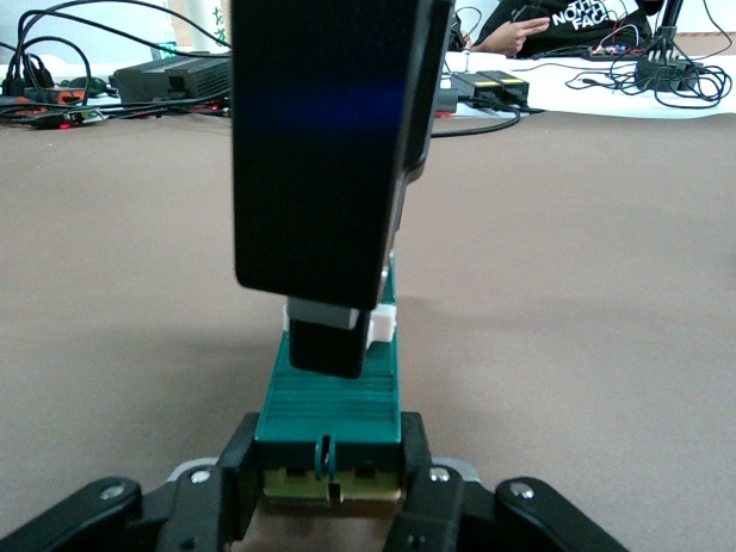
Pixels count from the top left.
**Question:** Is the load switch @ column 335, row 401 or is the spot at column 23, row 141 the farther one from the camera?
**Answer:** spot at column 23, row 141

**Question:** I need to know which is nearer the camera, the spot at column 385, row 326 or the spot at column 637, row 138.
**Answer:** spot at column 385, row 326

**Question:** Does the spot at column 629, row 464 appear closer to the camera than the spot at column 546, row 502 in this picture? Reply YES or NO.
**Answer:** NO

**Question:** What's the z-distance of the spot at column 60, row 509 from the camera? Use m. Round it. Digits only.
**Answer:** 0.10

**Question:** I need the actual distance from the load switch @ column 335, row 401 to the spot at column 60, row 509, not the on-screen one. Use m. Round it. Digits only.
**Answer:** 0.07

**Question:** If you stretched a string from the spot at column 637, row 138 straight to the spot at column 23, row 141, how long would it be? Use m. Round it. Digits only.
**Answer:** 0.70

